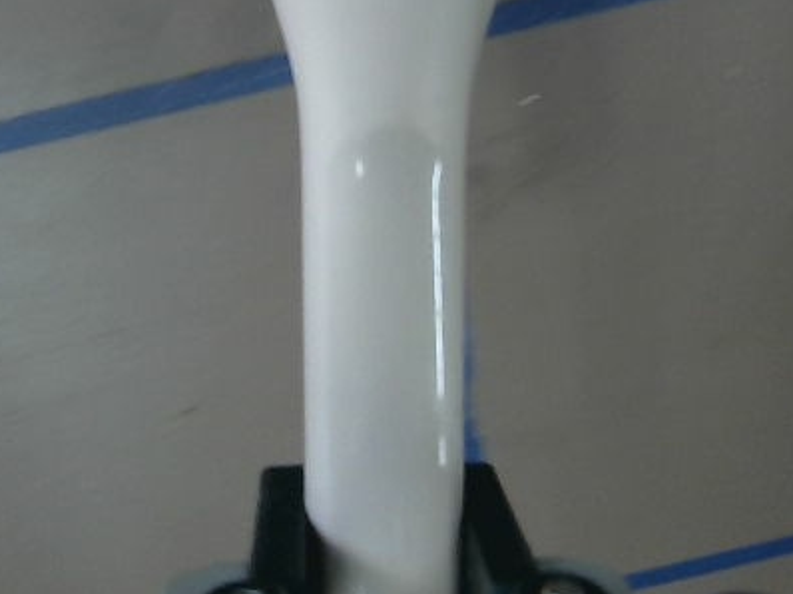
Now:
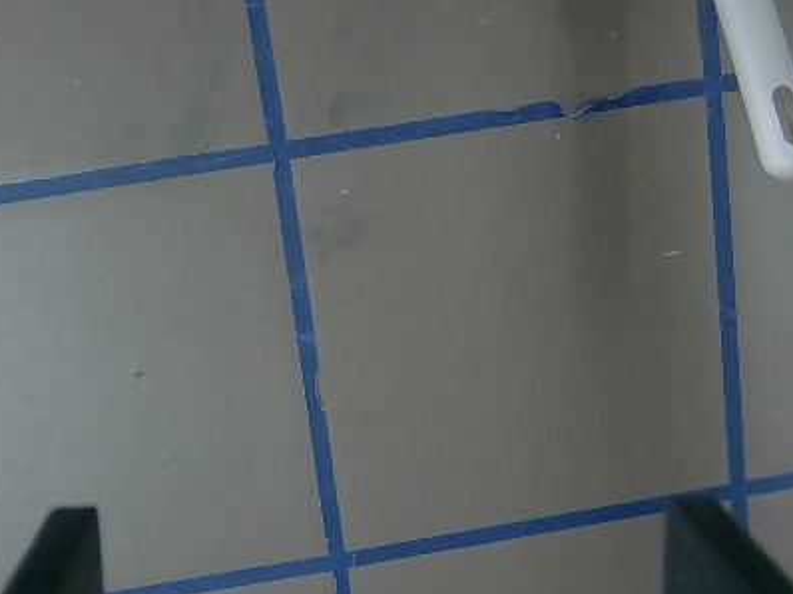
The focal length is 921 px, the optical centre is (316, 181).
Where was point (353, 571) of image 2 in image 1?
hidden
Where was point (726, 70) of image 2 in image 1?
out of view
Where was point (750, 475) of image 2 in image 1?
out of view
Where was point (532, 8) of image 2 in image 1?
out of view
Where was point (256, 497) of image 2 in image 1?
hidden
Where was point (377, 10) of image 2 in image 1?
out of view
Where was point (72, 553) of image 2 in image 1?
on the gripper
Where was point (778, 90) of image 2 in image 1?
out of view
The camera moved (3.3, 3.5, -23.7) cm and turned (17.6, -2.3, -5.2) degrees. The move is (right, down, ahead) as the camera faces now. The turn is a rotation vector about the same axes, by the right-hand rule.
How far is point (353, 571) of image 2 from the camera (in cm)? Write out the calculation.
Same point in image 1: hidden, so can't triangulate
Depth ≈ 53.0 cm
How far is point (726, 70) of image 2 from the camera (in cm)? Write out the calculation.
Same point in image 1: out of view, so can't triangulate
Depth ≈ 50.3 cm
